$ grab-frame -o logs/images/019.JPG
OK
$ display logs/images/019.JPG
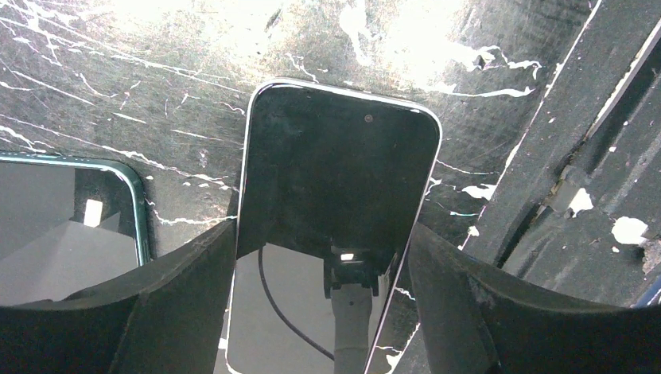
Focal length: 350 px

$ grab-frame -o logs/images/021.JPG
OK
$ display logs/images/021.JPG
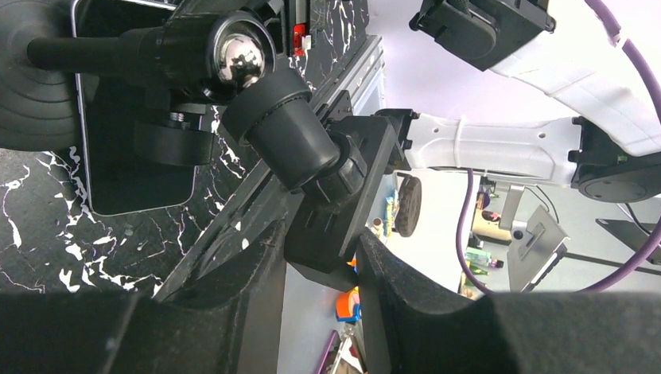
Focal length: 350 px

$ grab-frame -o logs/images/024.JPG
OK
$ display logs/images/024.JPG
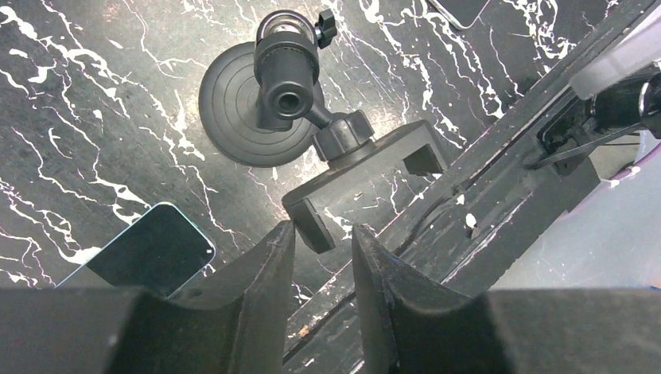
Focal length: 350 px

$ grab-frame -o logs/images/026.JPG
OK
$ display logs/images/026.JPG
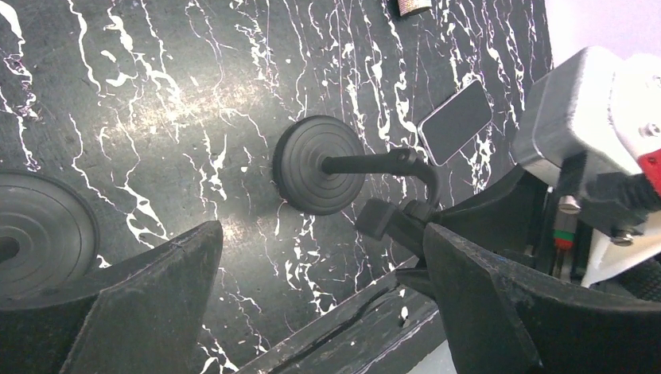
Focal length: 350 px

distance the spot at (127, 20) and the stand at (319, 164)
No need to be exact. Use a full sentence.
The real-world distance between the spot at (127, 20) and the stand at (319, 164) is approximately 22cm.

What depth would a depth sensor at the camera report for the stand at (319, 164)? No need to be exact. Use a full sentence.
The stand at (319, 164) sits 39cm from the camera.

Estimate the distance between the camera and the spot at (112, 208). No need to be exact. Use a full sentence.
The range from the camera to the spot at (112, 208) is 29cm.

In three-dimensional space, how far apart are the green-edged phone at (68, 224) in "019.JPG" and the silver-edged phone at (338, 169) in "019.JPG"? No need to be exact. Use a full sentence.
The actual distance between the green-edged phone at (68, 224) in "019.JPG" and the silver-edged phone at (338, 169) in "019.JPG" is close to 12cm.

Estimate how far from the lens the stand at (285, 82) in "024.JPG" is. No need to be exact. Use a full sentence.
From where the picture was taken, the stand at (285, 82) in "024.JPG" is about 13cm away.

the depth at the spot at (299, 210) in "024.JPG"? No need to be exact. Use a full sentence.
The spot at (299, 210) in "024.JPG" lies at roughly 13cm from the camera.

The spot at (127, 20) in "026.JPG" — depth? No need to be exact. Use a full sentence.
The camera sees the spot at (127, 20) in "026.JPG" at a depth of 29cm.

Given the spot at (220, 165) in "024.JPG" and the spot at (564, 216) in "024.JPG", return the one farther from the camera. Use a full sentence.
Comparing the spot at (564, 216) in "024.JPG" and the spot at (220, 165) in "024.JPG", the more distant object is the spot at (564, 216) in "024.JPG".

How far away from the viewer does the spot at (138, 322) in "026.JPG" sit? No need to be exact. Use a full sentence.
The camera's distance to the spot at (138, 322) in "026.JPG" comes out to 8cm.

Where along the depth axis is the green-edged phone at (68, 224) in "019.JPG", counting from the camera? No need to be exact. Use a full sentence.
By my estimate, the green-edged phone at (68, 224) in "019.JPG" is 15cm from the camera.

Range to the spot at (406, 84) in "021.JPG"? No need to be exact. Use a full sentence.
Relative to the camera, the spot at (406, 84) in "021.JPG" sits at a depth of 76cm.

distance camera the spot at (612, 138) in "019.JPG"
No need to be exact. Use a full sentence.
Seen from the camera, the spot at (612, 138) in "019.JPG" lies at a depth of 14cm.

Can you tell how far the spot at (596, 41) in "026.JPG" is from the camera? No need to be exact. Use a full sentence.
The z-distance from the camera to the spot at (596, 41) in "026.JPG" is 61cm.

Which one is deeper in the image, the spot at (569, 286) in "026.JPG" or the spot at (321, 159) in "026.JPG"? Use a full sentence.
As for the spot at (321, 159) in "026.JPG" and the spot at (569, 286) in "026.JPG", the farther away is the spot at (321, 159) in "026.JPG".

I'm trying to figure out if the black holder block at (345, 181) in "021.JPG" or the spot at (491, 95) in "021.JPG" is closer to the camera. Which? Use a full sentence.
For the black holder block at (345, 181) in "021.JPG" versus the spot at (491, 95) in "021.JPG", closer to the camera is the black holder block at (345, 181) in "021.JPG".

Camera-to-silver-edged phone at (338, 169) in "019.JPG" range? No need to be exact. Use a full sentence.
By my estimate, the silver-edged phone at (338, 169) in "019.JPG" is 13cm from the camera.

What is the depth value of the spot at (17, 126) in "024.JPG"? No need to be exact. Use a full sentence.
The spot at (17, 126) in "024.JPG" appears at a camera distance of 27cm.

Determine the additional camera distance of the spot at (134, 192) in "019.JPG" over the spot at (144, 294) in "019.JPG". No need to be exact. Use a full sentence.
How much farther the spot at (134, 192) in "019.JPG" is than the spot at (144, 294) in "019.JPG" from the camera: 7cm.

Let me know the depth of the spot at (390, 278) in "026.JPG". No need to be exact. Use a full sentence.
In camera coordinates, the spot at (390, 278) in "026.JPG" has a depth of 47cm.

